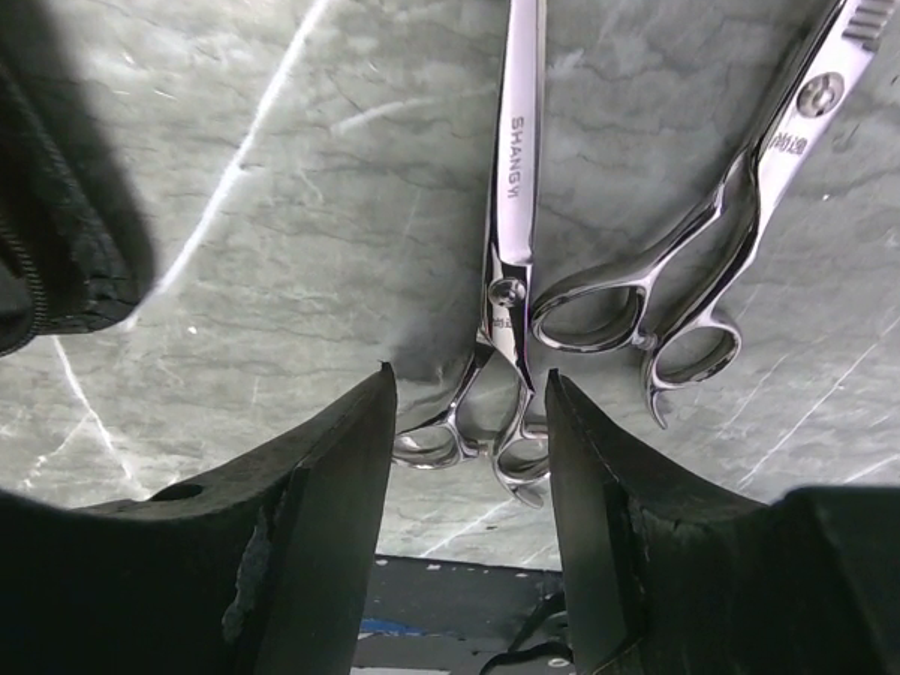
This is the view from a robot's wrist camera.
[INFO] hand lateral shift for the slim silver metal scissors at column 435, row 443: 11mm left.
